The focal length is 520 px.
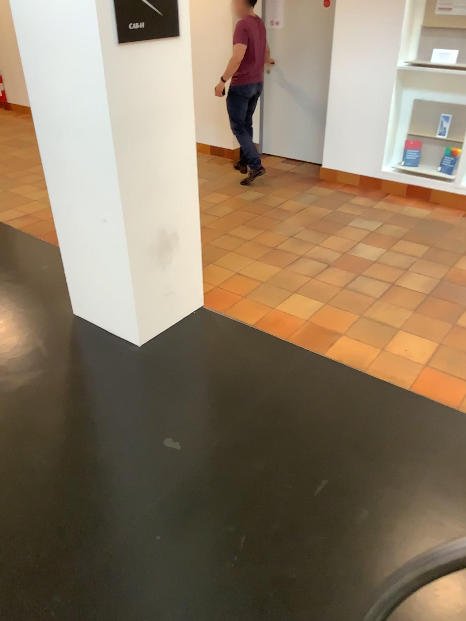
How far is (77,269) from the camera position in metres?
3.07

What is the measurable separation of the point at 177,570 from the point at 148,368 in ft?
3.95

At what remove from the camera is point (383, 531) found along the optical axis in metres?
2.00

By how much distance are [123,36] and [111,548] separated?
2.13m

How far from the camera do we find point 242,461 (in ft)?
7.59

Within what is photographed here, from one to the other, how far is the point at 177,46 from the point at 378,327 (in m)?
1.95

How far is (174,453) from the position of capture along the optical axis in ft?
7.72

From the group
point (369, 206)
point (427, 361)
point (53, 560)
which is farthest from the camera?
point (369, 206)

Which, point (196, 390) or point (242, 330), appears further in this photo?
point (242, 330)

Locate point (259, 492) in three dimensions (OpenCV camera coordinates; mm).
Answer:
(116, 793, 2166)

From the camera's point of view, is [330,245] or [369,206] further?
[369,206]

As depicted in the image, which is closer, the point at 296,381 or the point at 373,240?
the point at 296,381

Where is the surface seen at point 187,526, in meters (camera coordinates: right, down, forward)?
(-0.18, 0.88, 2.03)

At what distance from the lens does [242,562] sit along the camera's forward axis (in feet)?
6.22

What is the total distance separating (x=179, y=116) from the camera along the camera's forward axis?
2.70 metres

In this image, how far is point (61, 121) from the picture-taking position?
257 cm

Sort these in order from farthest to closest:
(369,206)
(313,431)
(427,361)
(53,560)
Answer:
(369,206), (427,361), (313,431), (53,560)

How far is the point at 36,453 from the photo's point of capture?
7.66 ft

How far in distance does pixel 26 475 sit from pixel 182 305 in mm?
1395

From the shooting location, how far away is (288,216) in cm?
473

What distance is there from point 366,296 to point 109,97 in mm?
2082

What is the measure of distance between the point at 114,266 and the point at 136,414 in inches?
32.2

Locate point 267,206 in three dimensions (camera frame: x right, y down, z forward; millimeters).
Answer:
(335, -936, 4938)
